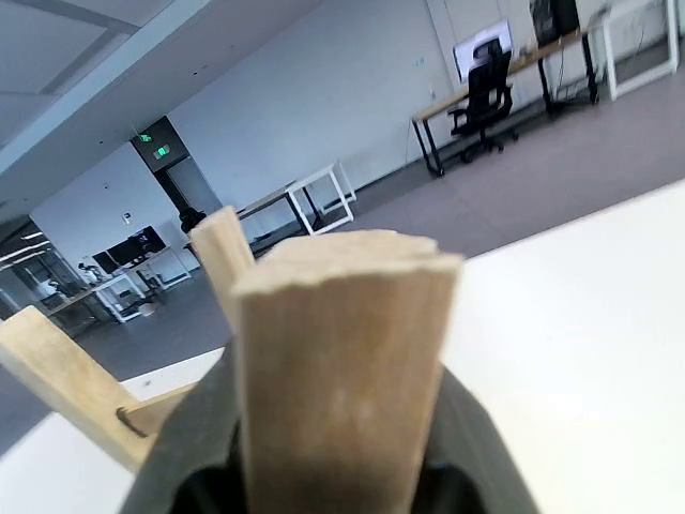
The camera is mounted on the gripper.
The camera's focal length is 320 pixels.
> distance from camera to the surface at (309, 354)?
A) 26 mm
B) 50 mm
B
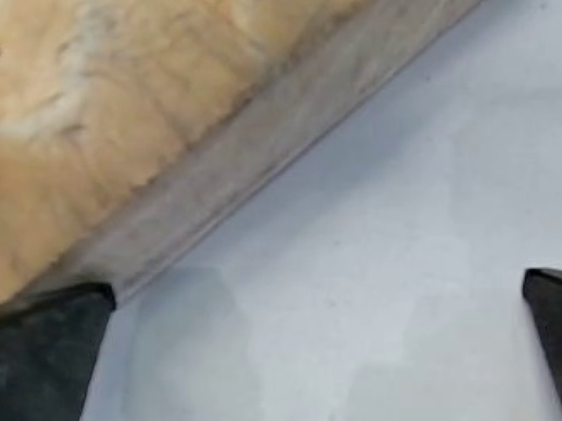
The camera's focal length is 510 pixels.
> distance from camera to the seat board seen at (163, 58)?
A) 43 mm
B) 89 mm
B
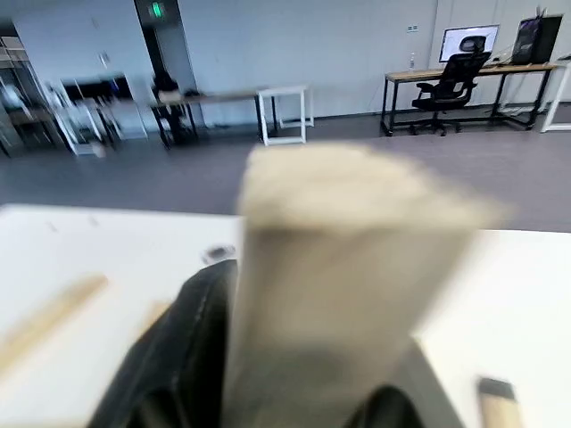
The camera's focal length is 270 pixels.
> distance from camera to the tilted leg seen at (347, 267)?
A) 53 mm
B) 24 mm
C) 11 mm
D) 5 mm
A
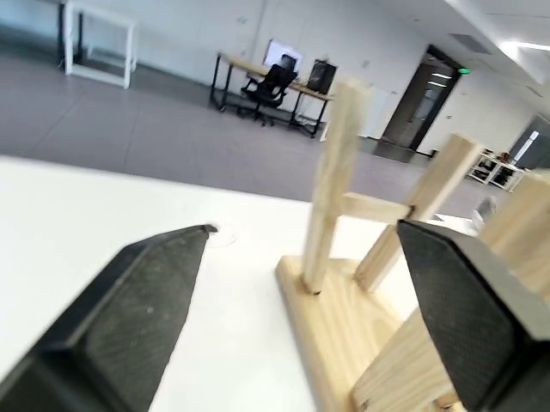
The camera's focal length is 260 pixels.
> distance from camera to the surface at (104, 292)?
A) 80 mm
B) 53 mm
B
